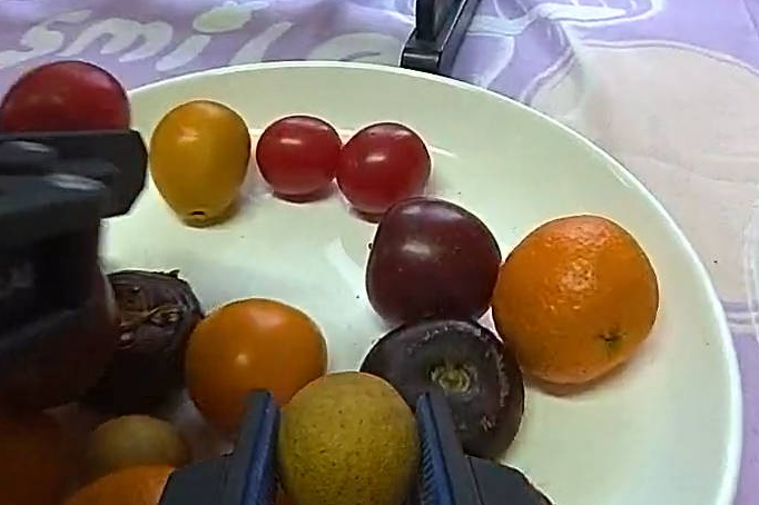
Operator: Based on the image, is the red tomato at x=298, y=149 more than 12 millimetres across? Answer yes or no.
Robot: Yes.
Operator: In camera-relative terms, what left/right, up/down and forward/back movement carries the yellow fruit at x=347, y=441 to the position of the red tomato at x=298, y=149?
Robot: Left by 17 millimetres, up by 63 millimetres, forward by 133 millimetres.
